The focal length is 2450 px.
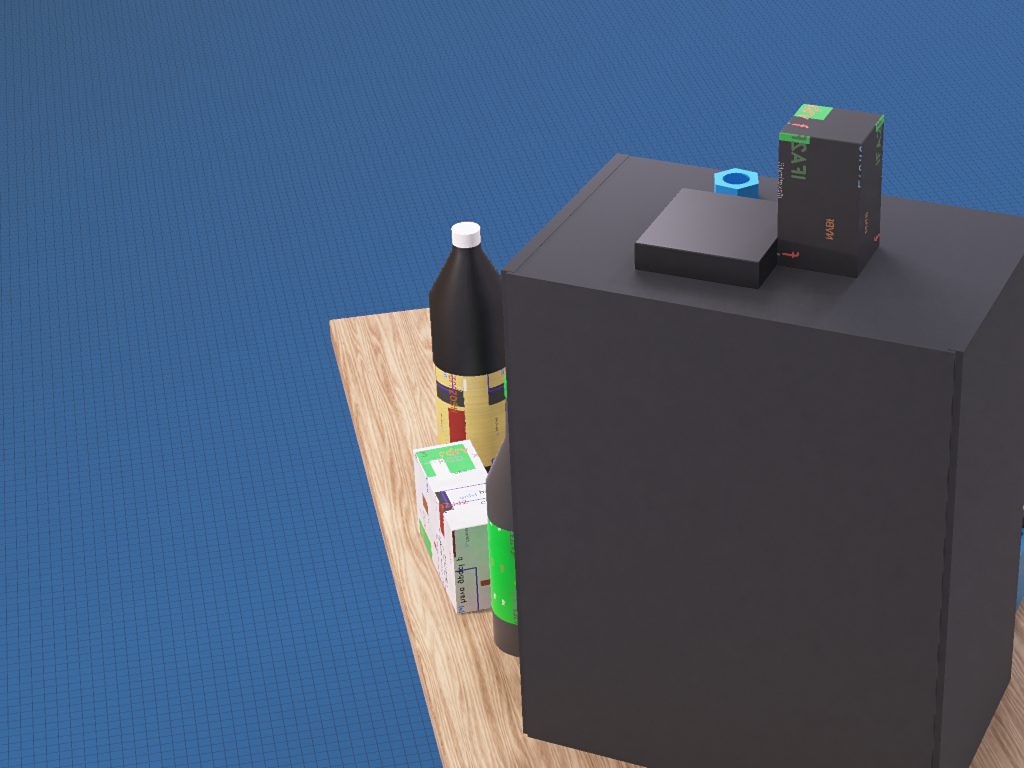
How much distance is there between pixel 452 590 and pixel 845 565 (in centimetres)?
56.1

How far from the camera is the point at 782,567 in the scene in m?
2.121

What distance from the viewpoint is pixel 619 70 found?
5.978m

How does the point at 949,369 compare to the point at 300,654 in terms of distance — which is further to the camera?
the point at 300,654

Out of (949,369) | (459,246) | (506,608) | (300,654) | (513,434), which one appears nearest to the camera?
(949,369)

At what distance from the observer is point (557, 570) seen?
87.88 inches

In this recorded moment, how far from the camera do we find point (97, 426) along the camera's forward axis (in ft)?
15.048

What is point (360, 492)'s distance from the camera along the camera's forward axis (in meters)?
4.348

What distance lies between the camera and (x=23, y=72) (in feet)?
20.082

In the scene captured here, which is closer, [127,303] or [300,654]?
[300,654]

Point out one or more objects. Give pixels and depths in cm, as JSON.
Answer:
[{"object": "box", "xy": [829, 190], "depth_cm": 203.6}]

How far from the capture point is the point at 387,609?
403.1cm

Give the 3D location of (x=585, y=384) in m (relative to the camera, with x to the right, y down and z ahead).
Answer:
(0.063, 0.000, 2.119)

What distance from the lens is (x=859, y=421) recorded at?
201.7 cm

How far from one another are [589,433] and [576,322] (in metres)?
0.109

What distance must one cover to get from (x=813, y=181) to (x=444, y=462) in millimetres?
685

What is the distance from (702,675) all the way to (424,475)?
0.474 metres

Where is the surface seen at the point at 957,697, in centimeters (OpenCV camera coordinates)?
(39.5, 27.8, 217.3)
